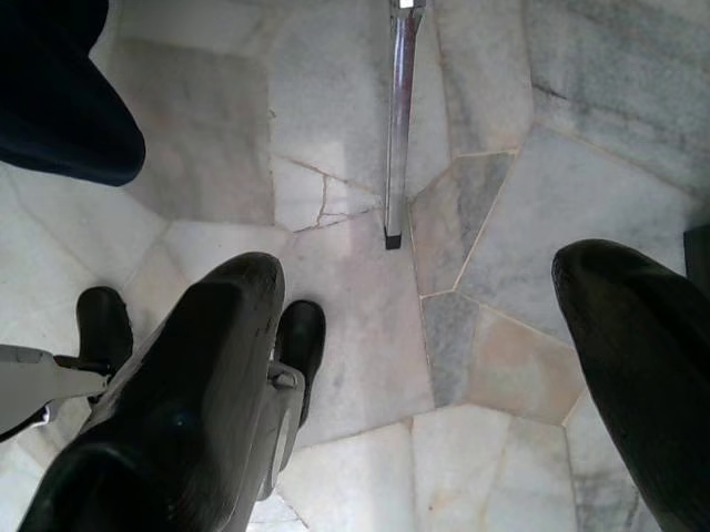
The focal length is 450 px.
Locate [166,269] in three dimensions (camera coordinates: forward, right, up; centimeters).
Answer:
(67.2, -28.6, -1.0)

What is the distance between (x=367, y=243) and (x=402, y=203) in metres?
0.110

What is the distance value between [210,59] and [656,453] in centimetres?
73.9

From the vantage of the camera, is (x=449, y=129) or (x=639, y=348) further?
(x=449, y=129)

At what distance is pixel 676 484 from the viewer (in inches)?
2.60

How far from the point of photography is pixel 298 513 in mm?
683

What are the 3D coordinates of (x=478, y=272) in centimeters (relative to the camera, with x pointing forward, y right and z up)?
(68.1, 18.1, -1.4)

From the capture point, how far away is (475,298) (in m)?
0.680

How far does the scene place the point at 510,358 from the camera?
68.3 cm

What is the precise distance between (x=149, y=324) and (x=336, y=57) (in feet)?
1.603

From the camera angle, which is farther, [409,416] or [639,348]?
[409,416]

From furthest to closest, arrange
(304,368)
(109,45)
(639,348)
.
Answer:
1. (109,45)
2. (304,368)
3. (639,348)

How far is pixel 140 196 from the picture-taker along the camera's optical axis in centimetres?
66.9

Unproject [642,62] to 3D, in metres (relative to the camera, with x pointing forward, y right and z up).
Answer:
(0.697, 0.439, 0.311)

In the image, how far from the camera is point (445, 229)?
680mm

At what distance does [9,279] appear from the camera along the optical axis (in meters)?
0.668

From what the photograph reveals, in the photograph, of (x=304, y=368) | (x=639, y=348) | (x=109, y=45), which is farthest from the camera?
(x=109, y=45)

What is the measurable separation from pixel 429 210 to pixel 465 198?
57mm

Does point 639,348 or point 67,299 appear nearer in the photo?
point 639,348

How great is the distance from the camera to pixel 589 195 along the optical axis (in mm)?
692

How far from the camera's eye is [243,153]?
672 mm

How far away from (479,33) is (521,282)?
0.383 m

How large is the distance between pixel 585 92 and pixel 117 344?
0.778m
